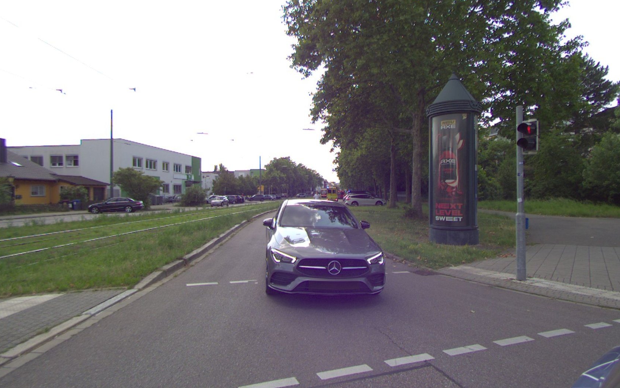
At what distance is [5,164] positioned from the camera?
131 ft

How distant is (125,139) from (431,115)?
5148cm

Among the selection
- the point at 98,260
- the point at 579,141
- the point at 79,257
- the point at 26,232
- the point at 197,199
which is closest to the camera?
the point at 98,260

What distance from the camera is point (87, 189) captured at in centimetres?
4552

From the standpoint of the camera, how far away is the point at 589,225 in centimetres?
1748

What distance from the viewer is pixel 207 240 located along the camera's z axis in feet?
36.3

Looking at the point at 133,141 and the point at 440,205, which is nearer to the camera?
the point at 440,205

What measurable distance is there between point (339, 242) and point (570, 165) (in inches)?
1544

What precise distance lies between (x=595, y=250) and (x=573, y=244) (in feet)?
4.99

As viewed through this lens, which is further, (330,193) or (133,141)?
(330,193)

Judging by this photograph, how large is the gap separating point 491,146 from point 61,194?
213 feet

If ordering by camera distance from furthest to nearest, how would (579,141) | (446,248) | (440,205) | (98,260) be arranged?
(579,141)
(440,205)
(446,248)
(98,260)

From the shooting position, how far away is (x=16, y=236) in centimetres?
1326

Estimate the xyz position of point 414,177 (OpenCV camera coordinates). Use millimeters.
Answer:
(5447, -834, 19392)

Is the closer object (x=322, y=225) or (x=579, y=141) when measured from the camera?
(x=322, y=225)

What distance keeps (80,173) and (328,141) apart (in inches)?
1666

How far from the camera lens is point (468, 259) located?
9.05 metres

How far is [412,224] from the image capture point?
15.7 meters

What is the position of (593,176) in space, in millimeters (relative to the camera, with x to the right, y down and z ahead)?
(21712, -1308, 28819)

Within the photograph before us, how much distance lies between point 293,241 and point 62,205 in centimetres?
3807

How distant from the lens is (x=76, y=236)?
43.8 ft

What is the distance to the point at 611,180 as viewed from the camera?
2734 cm

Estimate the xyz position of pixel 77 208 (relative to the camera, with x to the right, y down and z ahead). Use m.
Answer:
(-24.00, 1.42, 37.22)
